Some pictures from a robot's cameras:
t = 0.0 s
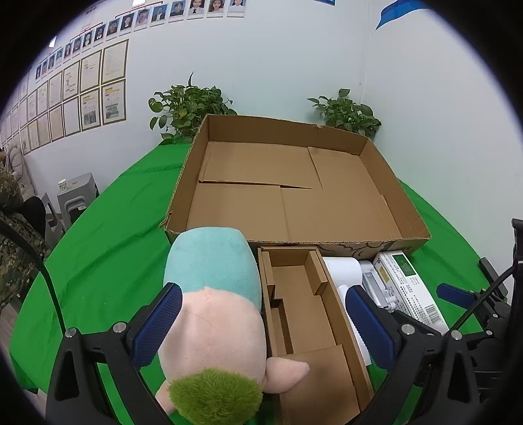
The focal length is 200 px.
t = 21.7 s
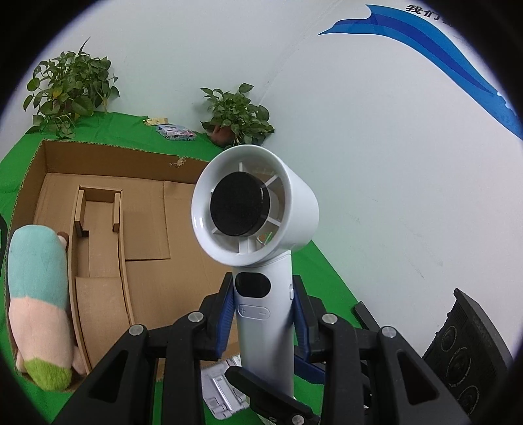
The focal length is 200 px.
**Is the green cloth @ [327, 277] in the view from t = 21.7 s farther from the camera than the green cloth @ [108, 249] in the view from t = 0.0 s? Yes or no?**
Yes.

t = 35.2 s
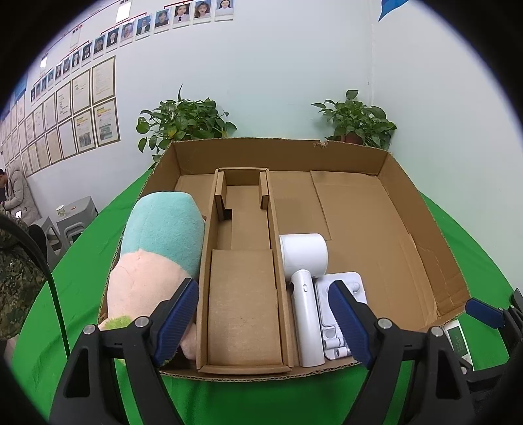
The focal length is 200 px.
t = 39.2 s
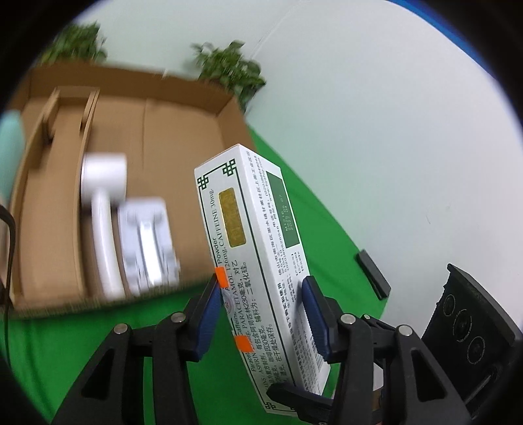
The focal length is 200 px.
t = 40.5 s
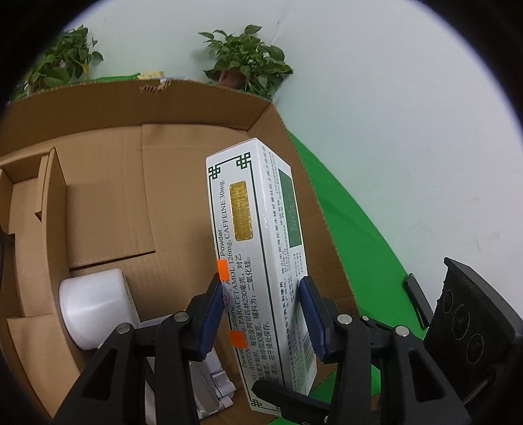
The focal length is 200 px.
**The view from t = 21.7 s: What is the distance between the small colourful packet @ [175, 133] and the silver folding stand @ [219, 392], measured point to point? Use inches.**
39.1

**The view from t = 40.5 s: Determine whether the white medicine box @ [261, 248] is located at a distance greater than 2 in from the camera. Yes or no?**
Yes.

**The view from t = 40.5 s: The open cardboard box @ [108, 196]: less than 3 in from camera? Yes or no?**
No.

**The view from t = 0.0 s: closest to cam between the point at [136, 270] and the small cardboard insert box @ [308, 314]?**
small cardboard insert box @ [308, 314]

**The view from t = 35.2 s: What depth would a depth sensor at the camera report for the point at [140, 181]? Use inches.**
25.8

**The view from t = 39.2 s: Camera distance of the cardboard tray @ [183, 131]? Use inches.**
12.8

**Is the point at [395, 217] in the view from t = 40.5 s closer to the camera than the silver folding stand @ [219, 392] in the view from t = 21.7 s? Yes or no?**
No.

